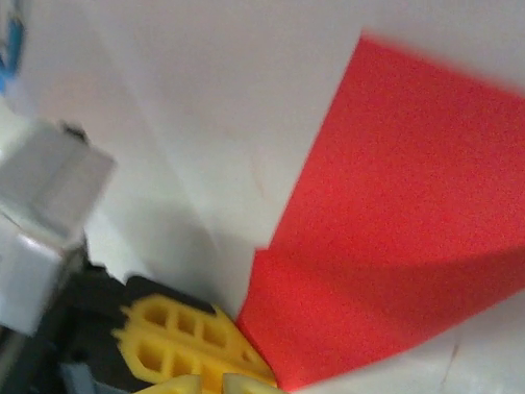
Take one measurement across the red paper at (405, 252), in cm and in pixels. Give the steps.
Physical span ≈ 8.8 cm
Opposite edges: (349, 369), (486, 86)
Apparent span = √((486 − 349)² + (369 − 86)²) = 314 px
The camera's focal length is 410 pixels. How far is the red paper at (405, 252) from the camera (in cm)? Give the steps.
Depth = focal length × physical span / apparent span = 410 × 8.8 / 314 = 11.5 cm
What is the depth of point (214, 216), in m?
0.175
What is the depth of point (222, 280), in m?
0.178
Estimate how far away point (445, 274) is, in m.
0.108
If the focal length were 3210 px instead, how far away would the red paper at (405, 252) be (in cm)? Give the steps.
Depth = focal length × physical span / apparent span = 3210 × 8.8 / 314 = 90.0 cm
